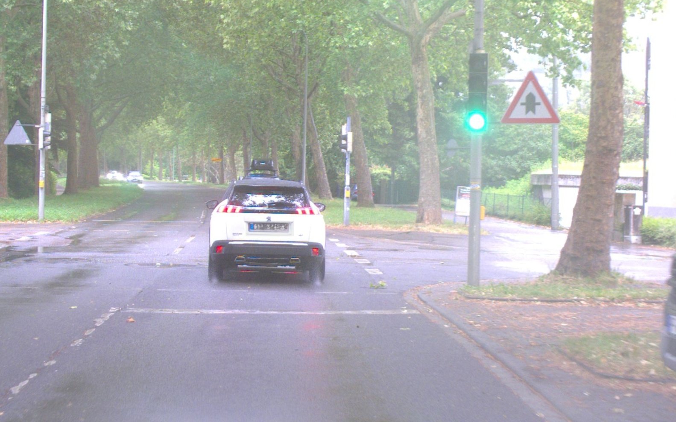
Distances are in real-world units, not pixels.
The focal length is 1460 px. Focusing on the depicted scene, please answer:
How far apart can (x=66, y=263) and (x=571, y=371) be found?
48.8ft

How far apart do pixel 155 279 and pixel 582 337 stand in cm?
894

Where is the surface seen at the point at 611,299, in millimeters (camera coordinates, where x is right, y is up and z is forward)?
(3435, -1099, 18391)

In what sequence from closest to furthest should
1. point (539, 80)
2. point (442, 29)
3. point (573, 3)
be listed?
point (539, 80)
point (573, 3)
point (442, 29)

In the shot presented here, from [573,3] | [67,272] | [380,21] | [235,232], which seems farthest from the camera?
[380,21]

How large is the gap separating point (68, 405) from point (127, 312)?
6742 mm

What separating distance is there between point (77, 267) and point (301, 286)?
4.80 metres

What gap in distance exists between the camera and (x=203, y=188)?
21.2 metres

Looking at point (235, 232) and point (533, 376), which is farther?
point (235, 232)

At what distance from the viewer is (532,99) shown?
1995 centimetres

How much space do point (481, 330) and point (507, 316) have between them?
1710mm

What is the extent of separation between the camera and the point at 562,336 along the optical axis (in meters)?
14.4

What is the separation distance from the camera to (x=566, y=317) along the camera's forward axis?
54.3 ft

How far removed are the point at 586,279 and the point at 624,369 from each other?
10.2 m

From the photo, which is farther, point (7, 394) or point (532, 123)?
point (532, 123)

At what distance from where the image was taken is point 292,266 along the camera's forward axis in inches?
855

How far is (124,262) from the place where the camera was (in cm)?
2575

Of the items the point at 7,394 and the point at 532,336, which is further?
the point at 532,336

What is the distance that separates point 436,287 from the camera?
22.3 m

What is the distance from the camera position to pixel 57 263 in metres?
25.1

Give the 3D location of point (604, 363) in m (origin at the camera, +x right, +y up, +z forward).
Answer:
(2.08, -1.18, 11.44)

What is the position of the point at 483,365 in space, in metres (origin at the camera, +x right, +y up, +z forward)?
(1.21, -1.27, 12.18)

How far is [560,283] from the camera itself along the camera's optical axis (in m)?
21.2
